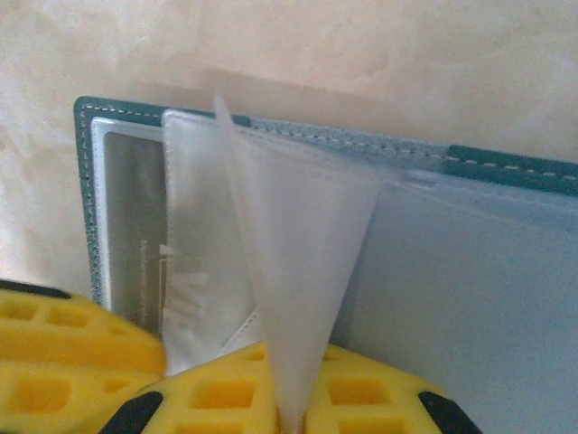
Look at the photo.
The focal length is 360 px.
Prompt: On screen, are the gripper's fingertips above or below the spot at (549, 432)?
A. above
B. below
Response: A

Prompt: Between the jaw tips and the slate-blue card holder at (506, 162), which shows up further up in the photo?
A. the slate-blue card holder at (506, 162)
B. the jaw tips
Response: A

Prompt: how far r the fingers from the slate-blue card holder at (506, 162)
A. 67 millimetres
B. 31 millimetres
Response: A

